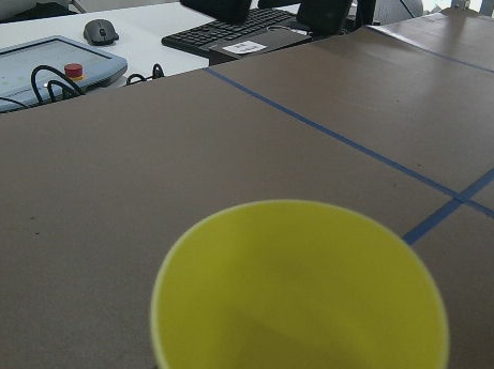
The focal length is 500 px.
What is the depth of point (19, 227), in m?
0.387
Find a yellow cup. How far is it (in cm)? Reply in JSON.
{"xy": [285, 283], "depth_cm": 15.6}
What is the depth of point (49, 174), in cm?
45.4
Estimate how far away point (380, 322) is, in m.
0.143
